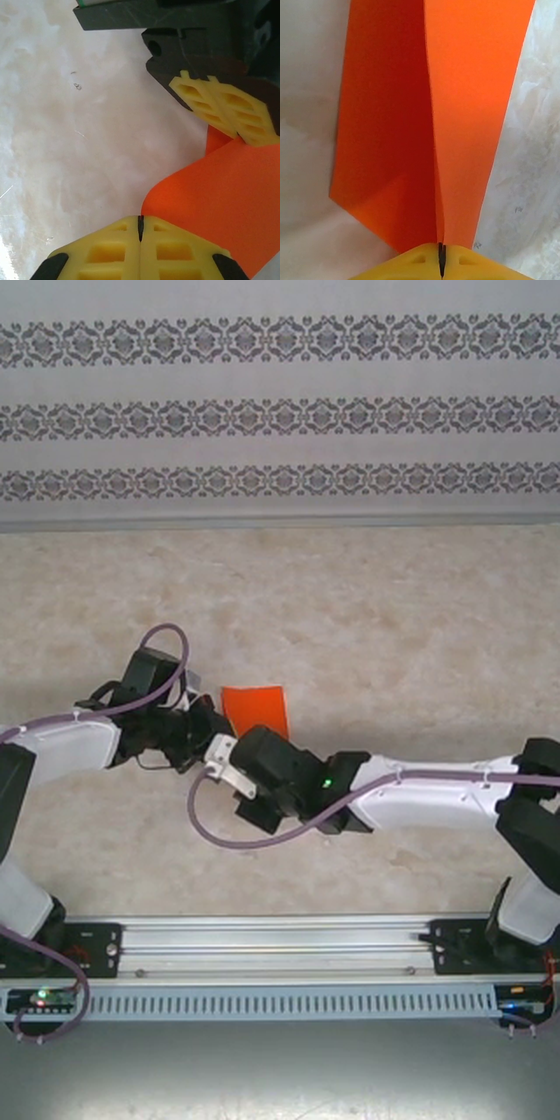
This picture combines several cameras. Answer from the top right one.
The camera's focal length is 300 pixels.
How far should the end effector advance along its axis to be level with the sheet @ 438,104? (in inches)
It's 1.4 in.
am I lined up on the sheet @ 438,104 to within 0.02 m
Nope
